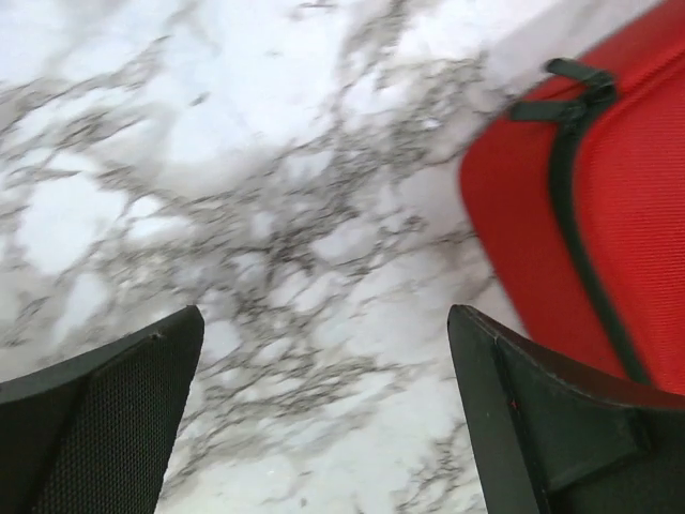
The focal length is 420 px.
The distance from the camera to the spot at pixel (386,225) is 25 cm.
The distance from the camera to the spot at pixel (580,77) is 19 cm.
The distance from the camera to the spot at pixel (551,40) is 25 cm.
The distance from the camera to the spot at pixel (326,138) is 23 cm.
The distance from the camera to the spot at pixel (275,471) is 25 cm.
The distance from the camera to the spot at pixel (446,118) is 24 cm.
